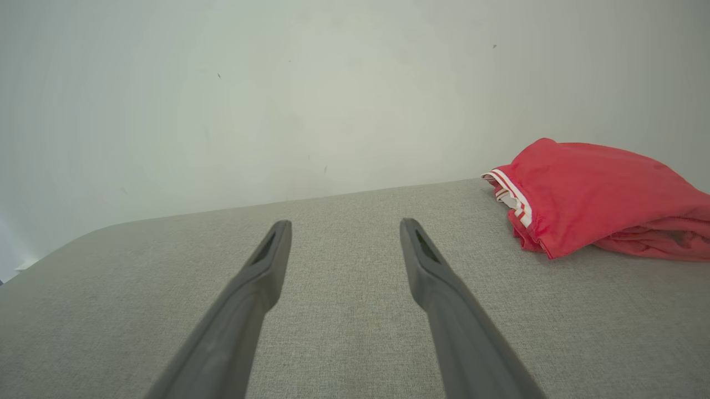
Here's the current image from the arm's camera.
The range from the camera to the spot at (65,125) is 28 in.
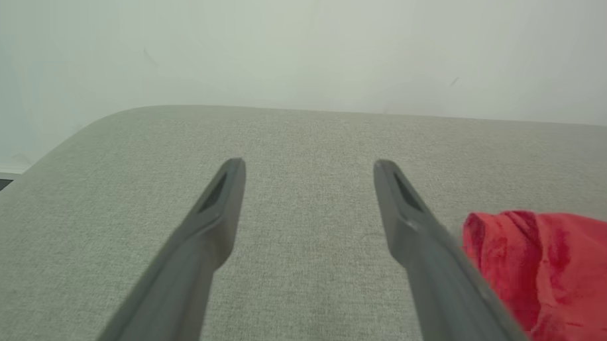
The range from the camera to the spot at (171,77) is 25 in.
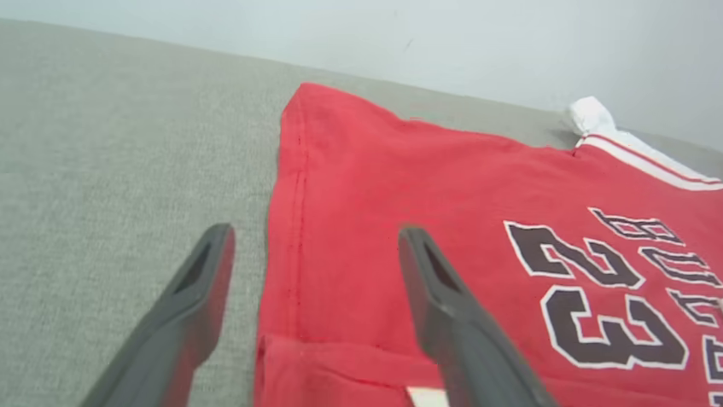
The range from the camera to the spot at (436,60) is 26 in.
